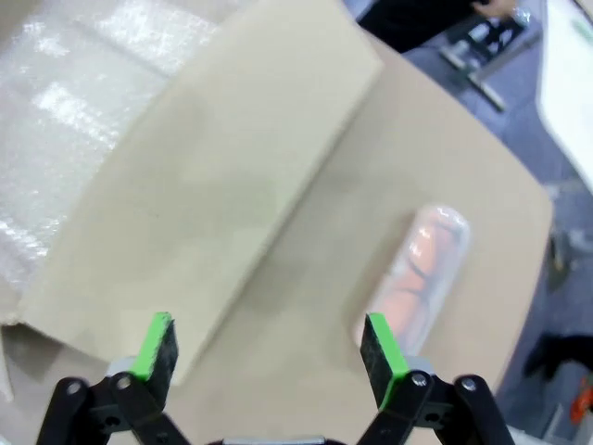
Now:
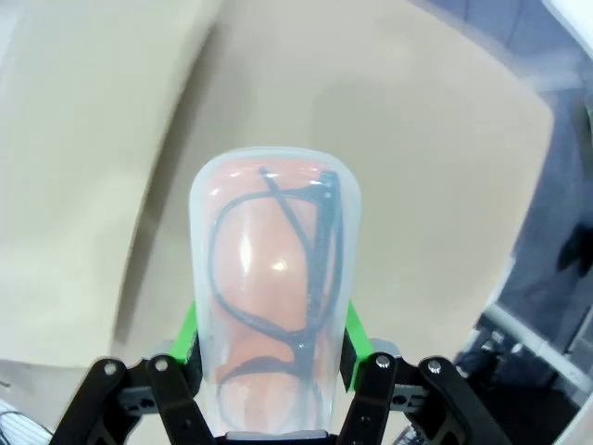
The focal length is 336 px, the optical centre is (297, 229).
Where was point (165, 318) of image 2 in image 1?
[253, 334]
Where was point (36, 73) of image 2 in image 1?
[243, 42]
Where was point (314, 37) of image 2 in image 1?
[413, 114]
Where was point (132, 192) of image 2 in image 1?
[285, 184]
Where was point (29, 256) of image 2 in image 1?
[163, 206]
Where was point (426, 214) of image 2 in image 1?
[479, 262]
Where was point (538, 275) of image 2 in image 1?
[507, 382]
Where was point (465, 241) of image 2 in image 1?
[503, 289]
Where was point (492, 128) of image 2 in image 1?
[519, 203]
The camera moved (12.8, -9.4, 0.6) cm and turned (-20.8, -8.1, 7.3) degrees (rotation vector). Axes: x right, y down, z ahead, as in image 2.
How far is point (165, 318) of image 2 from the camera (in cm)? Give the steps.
Match in image 1: (253, 334)
Lens distortion: too large to triangulate
Estimated depth ≈ 28.3 cm
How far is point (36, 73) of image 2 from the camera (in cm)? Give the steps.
Match in image 1: (243, 42)
Lens distortion: too large to triangulate
Estimated depth ≈ 14.6 cm
